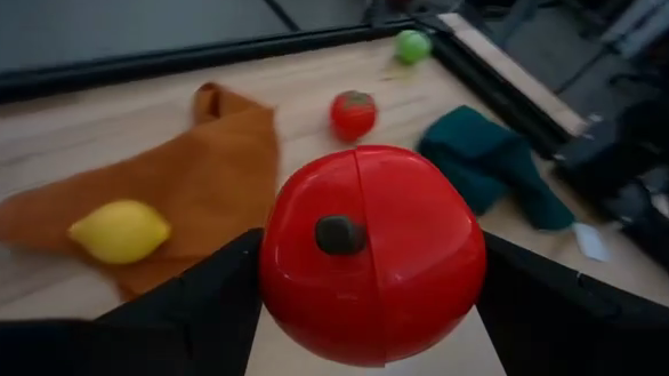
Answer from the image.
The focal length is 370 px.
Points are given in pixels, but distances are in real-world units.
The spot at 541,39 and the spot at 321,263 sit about 155 inches from each other.
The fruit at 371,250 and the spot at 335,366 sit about 9 inches from each other.
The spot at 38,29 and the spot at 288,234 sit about 83 inches from each other.
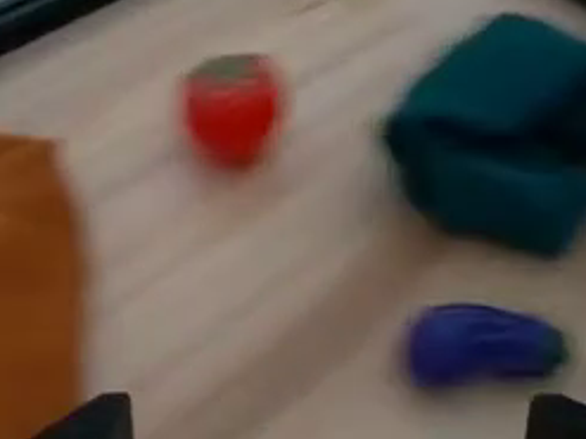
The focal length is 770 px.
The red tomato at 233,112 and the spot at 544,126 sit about 6 inches from each other.
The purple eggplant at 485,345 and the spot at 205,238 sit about 6 inches from each other.
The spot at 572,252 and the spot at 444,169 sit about 3 inches from each other.
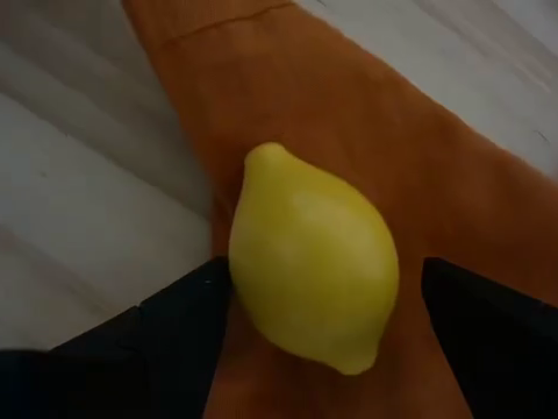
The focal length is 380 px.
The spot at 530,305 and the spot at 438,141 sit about 2 inches from each other.
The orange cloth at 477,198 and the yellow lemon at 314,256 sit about 2 inches from each other.
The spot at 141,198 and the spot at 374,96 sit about 3 inches from each other.
